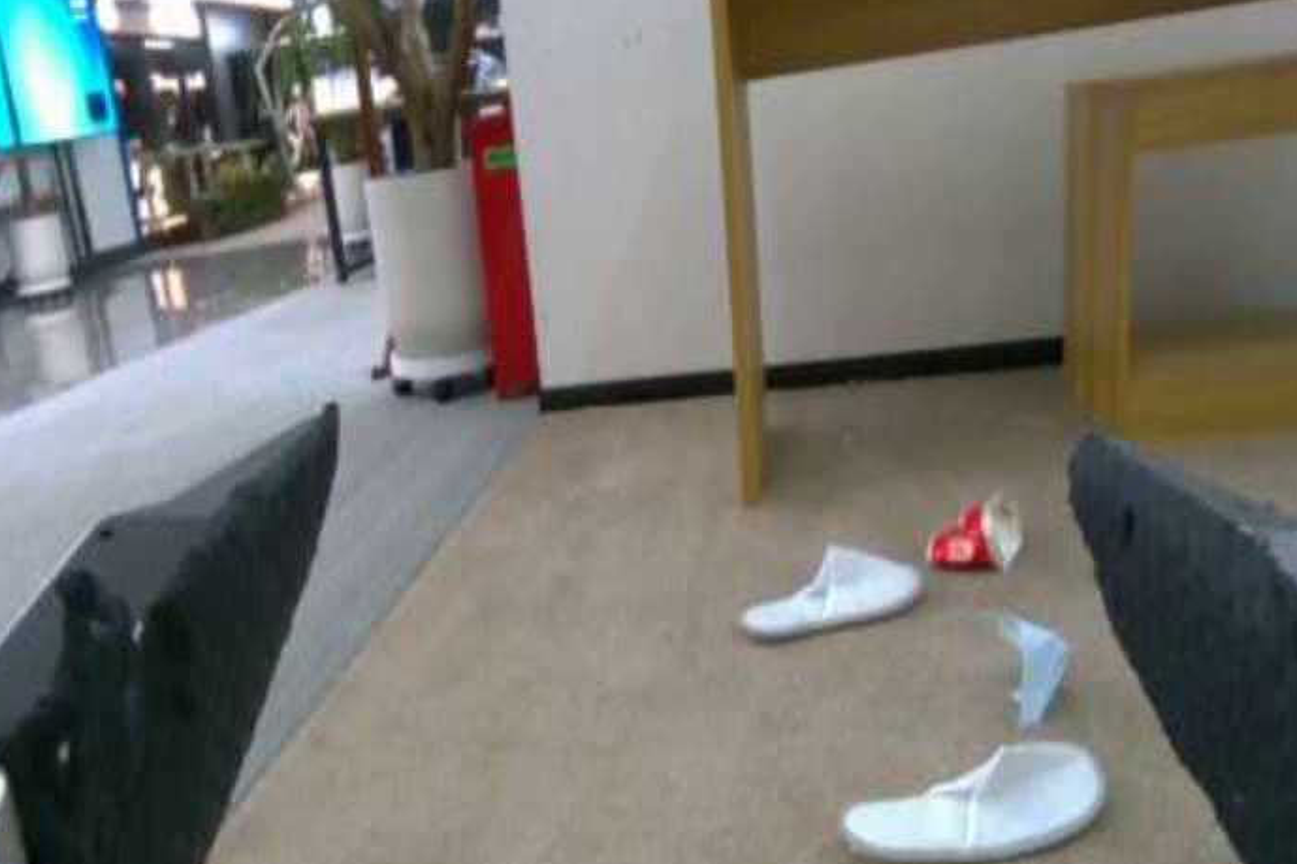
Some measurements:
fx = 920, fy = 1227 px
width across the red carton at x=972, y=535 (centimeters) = 11.5
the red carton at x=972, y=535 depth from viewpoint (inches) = 50.0
